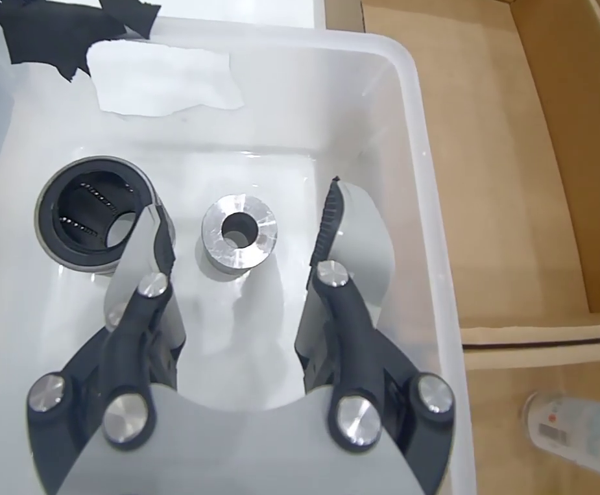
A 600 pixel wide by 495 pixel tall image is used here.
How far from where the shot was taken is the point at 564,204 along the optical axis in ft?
0.897

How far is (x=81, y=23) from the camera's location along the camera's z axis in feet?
0.331

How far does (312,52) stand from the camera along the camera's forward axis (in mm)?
130

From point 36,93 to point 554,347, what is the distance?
0.947 feet

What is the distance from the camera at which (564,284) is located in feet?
0.854

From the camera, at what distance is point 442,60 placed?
268 mm

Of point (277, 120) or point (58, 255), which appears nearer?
point (58, 255)

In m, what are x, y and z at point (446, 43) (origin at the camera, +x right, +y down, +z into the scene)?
(0.134, -0.184, 0.274)

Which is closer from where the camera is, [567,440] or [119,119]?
[119,119]

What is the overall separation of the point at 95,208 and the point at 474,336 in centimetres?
19.8

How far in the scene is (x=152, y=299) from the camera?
8.2 centimetres

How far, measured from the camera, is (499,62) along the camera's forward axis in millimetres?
285

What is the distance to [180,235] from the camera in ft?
0.636

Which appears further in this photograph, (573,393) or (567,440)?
(573,393)

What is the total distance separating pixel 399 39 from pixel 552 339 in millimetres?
248

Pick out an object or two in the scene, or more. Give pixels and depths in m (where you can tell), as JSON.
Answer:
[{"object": "steel bushing", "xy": [238, 230], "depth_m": 0.167}, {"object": "black bearing", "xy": [87, 211], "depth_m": 0.143}, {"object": "clear bin", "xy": [416, 134]}]

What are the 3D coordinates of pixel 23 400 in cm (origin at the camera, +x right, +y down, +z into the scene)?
(-15.5, 8.8, 15.7)

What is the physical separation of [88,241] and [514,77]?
1.226 ft
